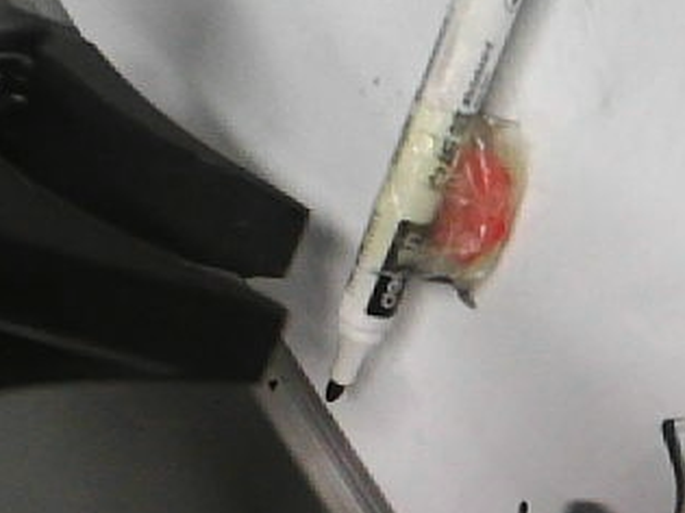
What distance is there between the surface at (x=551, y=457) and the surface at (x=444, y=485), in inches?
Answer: 1.5in
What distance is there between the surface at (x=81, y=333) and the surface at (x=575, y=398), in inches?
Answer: 4.5in
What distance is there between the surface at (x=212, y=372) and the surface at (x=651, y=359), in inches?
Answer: 3.9in
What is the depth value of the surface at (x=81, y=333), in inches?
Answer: 8.8in
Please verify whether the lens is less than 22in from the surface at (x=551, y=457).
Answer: yes
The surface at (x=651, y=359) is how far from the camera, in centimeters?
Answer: 23.8cm
